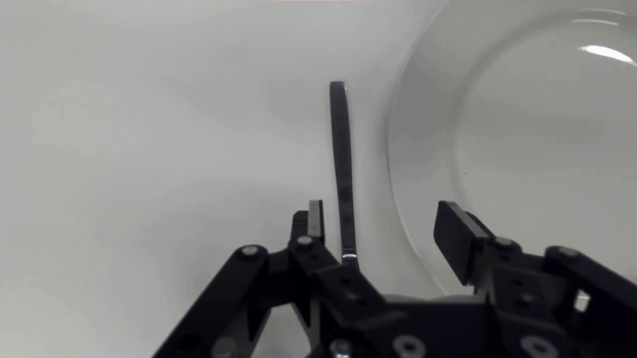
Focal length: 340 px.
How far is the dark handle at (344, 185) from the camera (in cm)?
22.2
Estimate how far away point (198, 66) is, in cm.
22.7
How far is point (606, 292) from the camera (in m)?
0.098
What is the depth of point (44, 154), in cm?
22.6
